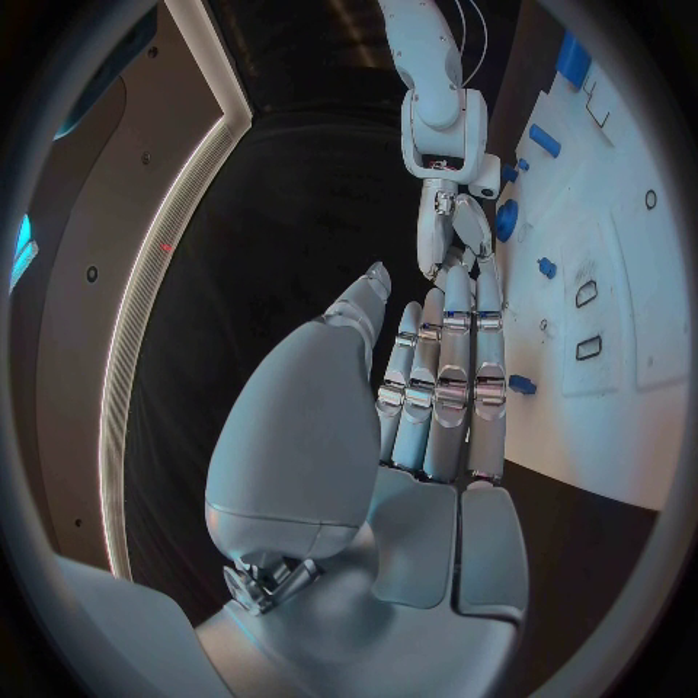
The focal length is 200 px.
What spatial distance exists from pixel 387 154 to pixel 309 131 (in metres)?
0.504

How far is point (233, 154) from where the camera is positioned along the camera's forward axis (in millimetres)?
961

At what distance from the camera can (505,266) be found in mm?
246

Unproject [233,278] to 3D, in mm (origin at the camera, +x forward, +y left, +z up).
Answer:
(749, 515, 247)

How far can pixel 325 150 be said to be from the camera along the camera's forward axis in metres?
0.790

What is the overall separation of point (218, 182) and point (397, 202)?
44.62 inches

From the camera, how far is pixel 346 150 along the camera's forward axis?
30.22 inches

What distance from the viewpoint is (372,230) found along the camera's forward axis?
0.678 meters

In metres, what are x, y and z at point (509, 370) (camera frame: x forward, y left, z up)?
(0.194, -0.191, -0.020)

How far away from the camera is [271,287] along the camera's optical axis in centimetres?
70.8

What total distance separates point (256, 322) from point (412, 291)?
566 mm

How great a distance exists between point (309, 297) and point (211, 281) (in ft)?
1.745

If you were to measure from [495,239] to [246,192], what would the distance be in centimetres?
111.4

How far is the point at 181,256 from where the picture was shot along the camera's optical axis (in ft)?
2.826

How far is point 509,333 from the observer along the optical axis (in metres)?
0.209

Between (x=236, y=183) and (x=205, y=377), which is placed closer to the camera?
(x=205, y=377)

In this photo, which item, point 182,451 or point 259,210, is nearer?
point 182,451

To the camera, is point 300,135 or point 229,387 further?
point 300,135

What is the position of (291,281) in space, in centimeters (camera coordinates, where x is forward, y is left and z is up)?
(69.8, 22.4, 20.2)

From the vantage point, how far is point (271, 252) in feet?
2.410

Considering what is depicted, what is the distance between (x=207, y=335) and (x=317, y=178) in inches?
29.38
